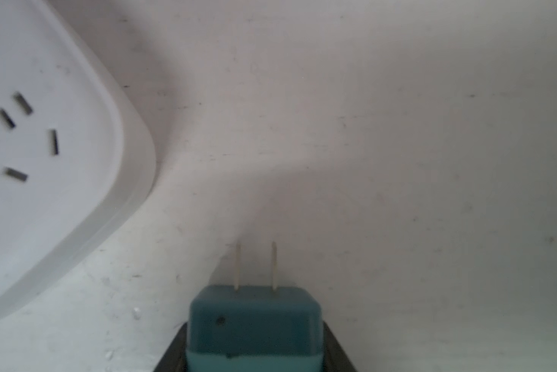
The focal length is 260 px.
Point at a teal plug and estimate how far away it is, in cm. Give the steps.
Position in the image: (256, 328)
Edge pixels: (188, 331), (323, 331)
Size in pixels = 323 - 188 = 135 px
True size ≈ 4.0 cm
Distance from the camera = focal length · true size / size in pixels = 260 · 4.0 / 135 = 7.7 cm
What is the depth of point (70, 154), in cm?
7.2
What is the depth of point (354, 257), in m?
0.103
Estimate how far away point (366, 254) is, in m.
0.103
